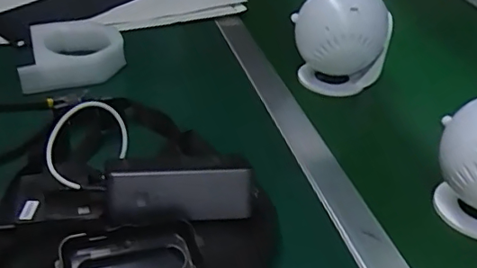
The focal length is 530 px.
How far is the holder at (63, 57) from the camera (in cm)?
71.4
